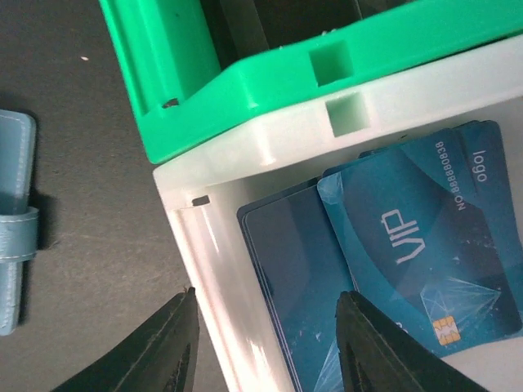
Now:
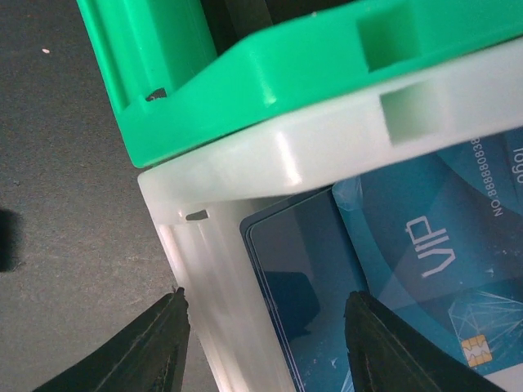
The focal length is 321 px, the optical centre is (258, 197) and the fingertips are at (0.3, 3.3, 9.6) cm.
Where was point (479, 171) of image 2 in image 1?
[443, 171]
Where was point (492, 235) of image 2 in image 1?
[456, 227]
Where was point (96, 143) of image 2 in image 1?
[124, 136]
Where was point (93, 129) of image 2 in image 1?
[122, 124]
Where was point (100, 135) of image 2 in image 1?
[128, 129]
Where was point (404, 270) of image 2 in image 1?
[380, 257]
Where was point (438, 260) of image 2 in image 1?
[410, 248]
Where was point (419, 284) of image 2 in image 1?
[394, 269]
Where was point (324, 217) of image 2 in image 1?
[310, 209]
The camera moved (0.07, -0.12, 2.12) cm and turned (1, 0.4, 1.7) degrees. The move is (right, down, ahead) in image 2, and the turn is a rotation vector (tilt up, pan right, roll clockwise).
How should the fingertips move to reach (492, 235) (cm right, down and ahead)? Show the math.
In image 1: (456, 227)
Lens distortion: small
With the camera's turn undone = (456, 227) rotated by (-1, -0.4, -1.7) degrees = (454, 227)
Shift in x = 454 - 492 = -38 px
Pixels from centre = 454 - 258 = 196 px
Depth = (focal length * move right - pixels from centre * move ahead) / shift = (321 * 0.07 - 196 * 2.12) / (-38) = (22.47 - 415.52) / (-38) = -393.05 / (-38) = 10.3 cm
Right of the camera = (x - centre x) * depth / focal length = (492 - 258) * 10.3 / 321 = 7.5 cm
Down from the camera = (y - centre y) * depth / focal length = (235 - 197) * 10.3 / 321 = 1.2 cm
Offset = (right, down, depth) - fingertips = (7.5, 1.2, 10.3) - (0.3, 3.3, 9.6) = (7.2, -2.1, 0.7) cm
Is that point where the fingertips would close? no
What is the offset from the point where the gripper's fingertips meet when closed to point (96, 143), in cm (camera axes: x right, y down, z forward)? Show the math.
In image 1: (124, 136)
Lens distortion: small
With the camera's turn undone = (124, 136) rotated by (-1, -0.4, -1.7) degrees = (120, 146)
Shift in x = 120 - 96 = 24 px
Pixels from centre = 120 - 258 = -138 px
Depth = (focal length * move right - pixels from centre * move ahead) / shift = (321 * 0.07 - (-138) * 2.12) / 24 = (22.47 - (-292.56)) / 24 = 315.03 / 24 = 13.1 cm
Right of the camera = (x - centre x) * depth / focal length = (96 - 258) * 13.1 / 321 = -6.6 cm
Down from the camera = (y - centre y) * depth / focal length = (143 - 197) * 13.1 / 321 = -2.2 cm
Offset = (right, down, depth) - fingertips = (-6.6, -2.2, 13.1) - (0.3, 3.3, 9.6) = (-6.9, -5.5, 3.5) cm
Is that point where the fingertips would close? no
